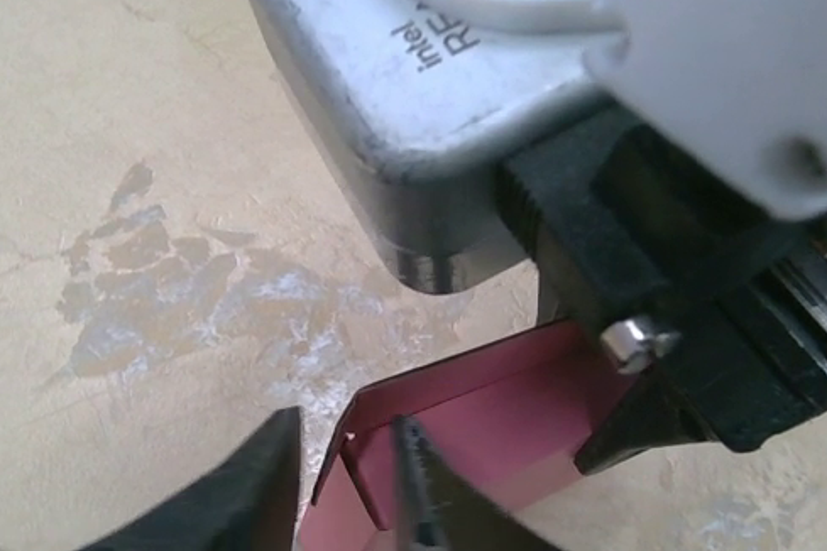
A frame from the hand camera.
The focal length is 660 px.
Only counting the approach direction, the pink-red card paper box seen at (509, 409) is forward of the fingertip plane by 1.8 cm.
